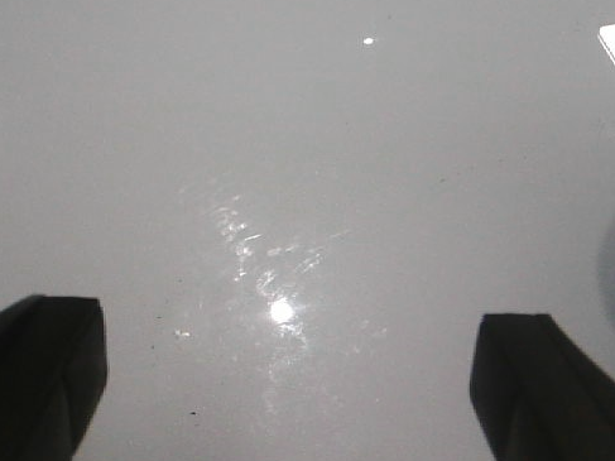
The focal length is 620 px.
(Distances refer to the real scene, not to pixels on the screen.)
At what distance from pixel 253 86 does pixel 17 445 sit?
0.480 m

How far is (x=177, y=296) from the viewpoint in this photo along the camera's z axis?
1.347 feet

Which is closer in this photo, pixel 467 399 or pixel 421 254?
pixel 467 399

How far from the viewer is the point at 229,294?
0.407 metres

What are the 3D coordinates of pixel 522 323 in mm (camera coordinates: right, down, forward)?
(35, 15, 102)

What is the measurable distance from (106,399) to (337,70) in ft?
1.053

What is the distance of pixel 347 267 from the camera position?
1.347 feet

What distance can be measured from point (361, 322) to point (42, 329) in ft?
0.997

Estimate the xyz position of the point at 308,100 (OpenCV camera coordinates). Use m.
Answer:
(0.001, -0.108, 0.511)

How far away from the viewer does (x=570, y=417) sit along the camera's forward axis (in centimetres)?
8.3

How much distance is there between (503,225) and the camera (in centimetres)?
41.8

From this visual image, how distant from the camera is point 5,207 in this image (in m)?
0.473

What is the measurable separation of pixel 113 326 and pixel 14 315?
32.0cm

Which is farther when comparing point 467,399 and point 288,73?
point 288,73

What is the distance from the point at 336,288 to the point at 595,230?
0.172 m

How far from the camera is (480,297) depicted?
1.275 ft

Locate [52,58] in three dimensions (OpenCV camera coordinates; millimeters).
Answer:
(-242, -163, 581)

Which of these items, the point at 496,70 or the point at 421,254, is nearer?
the point at 421,254

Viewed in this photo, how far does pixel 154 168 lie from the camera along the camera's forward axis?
0.482 metres

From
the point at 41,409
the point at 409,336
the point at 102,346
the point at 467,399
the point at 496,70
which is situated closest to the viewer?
the point at 41,409

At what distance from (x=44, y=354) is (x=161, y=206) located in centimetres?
37.8

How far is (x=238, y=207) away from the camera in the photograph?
450 mm

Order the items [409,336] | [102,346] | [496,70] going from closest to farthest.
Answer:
[102,346] < [409,336] < [496,70]
